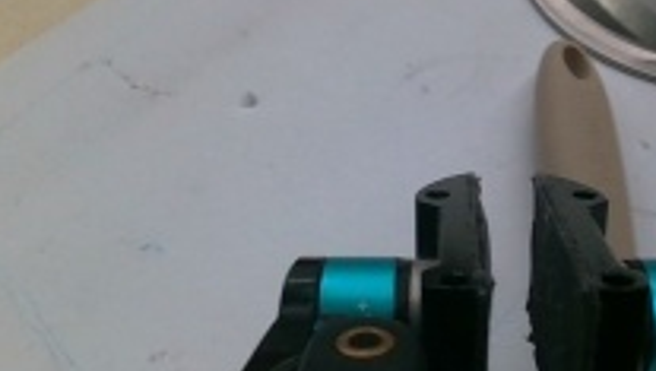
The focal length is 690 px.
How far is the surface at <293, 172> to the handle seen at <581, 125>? 8.8 cm
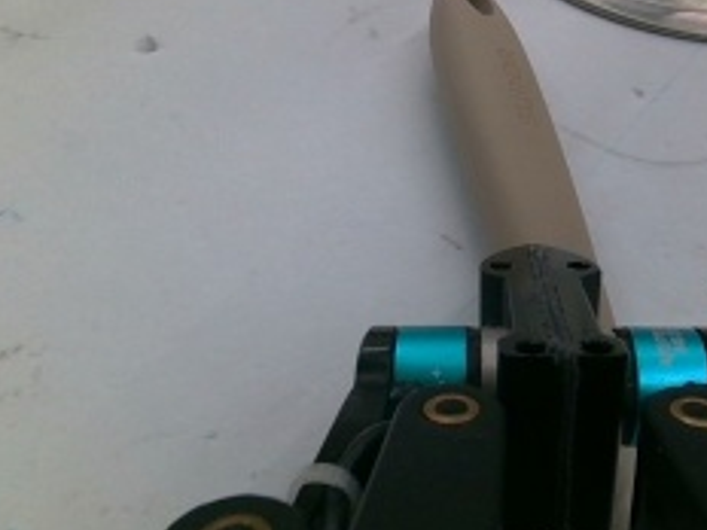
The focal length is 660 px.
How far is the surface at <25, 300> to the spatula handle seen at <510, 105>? 10.4 cm
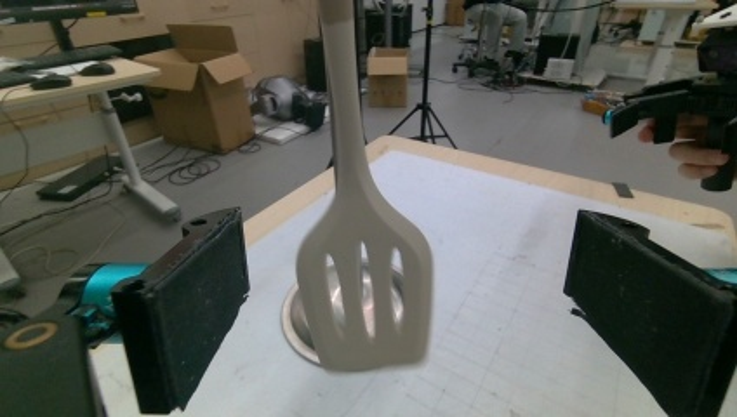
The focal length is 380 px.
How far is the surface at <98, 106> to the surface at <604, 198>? 184.2 cm
